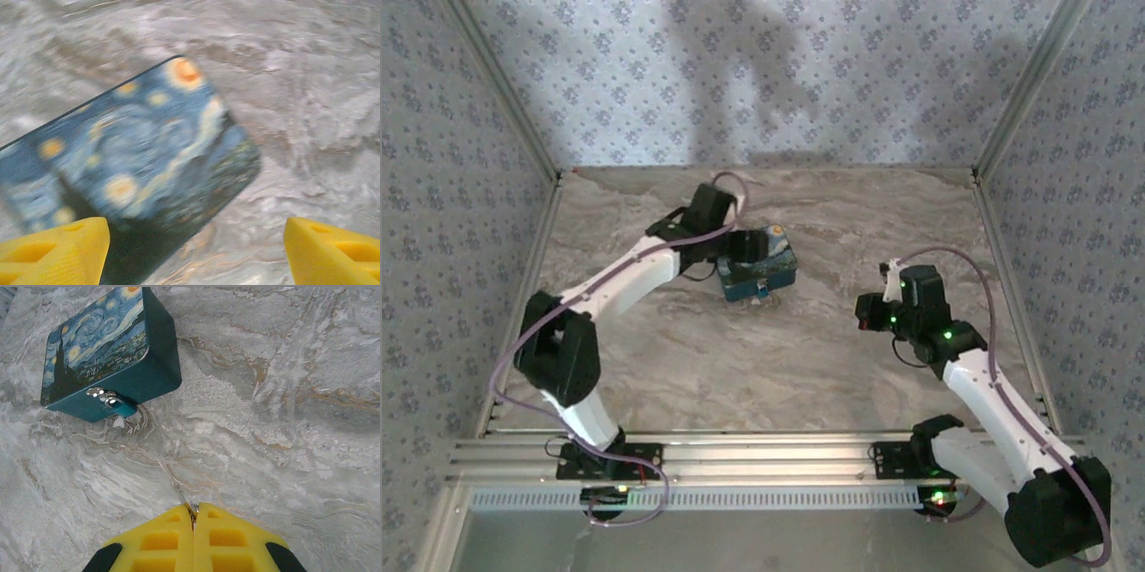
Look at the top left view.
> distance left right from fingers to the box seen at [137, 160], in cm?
4.4 cm left
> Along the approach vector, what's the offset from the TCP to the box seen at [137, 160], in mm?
about 83 mm
